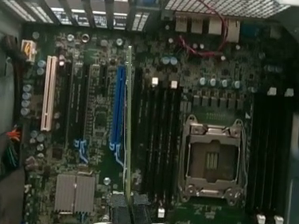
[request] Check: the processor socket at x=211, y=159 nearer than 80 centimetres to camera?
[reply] Yes.
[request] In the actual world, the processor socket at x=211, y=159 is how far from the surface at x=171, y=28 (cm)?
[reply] Approximately 16.1 centimetres.
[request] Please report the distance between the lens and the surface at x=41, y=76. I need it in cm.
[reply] Approximately 35.7 centimetres.
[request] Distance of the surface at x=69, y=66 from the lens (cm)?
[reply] Approximately 35.6 centimetres.
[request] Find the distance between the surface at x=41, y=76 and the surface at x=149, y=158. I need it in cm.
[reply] Approximately 16.0 centimetres.
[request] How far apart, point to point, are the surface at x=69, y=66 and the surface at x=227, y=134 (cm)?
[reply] Approximately 20.2 centimetres.
